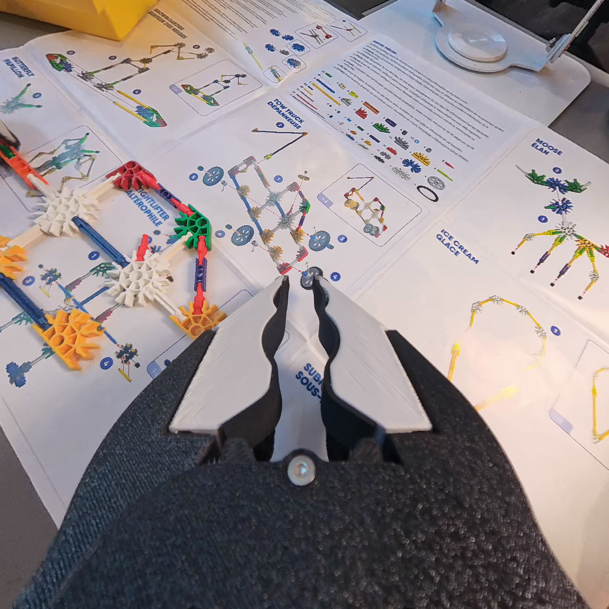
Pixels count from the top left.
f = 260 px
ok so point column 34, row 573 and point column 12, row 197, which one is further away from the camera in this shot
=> Point column 12, row 197.
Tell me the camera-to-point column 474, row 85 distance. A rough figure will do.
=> Approximately 0.26 metres.
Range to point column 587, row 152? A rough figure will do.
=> Approximately 0.22 metres.
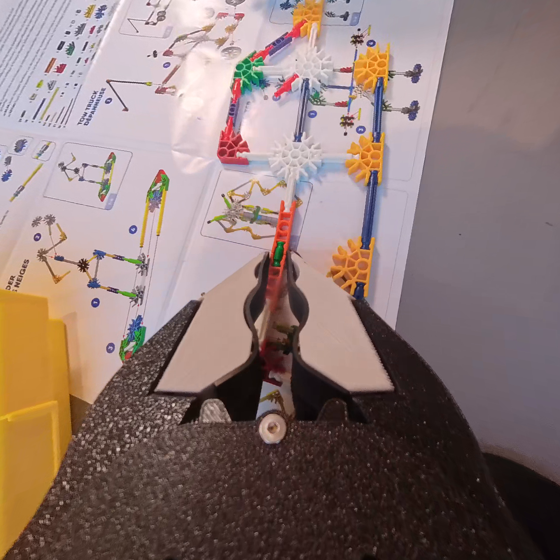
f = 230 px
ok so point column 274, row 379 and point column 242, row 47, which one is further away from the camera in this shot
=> Point column 242, row 47.
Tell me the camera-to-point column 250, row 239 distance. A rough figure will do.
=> Approximately 0.16 metres.
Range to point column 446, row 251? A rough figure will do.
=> Approximately 0.14 metres.
